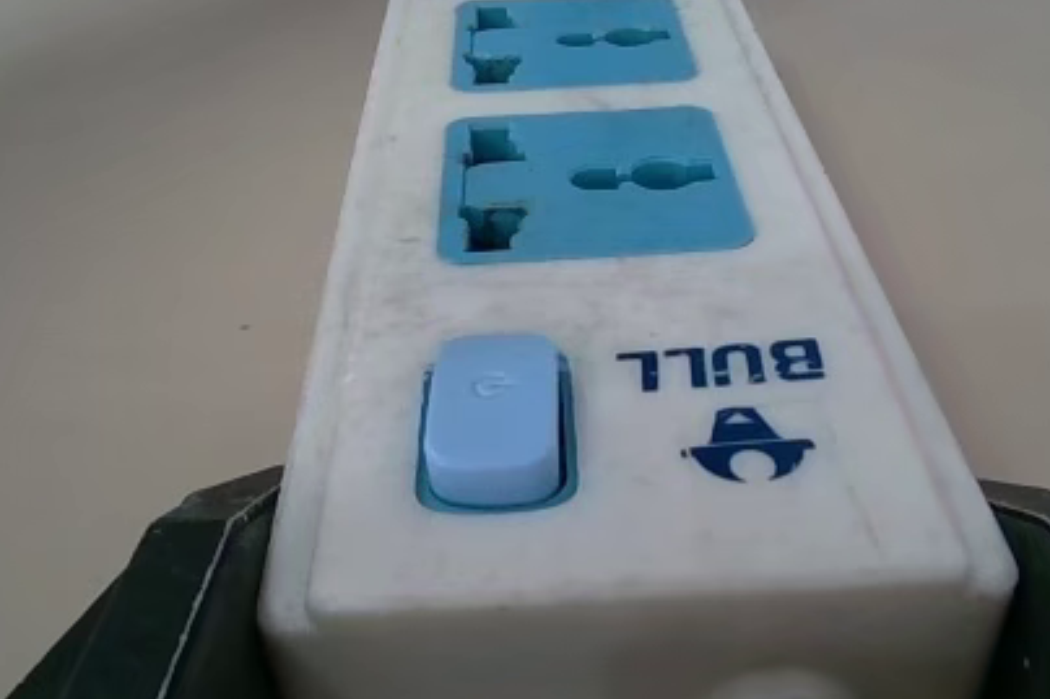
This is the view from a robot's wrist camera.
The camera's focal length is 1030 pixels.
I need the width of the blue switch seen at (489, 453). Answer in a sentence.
The breadth of the blue switch seen at (489, 453) is about 0.010 m.
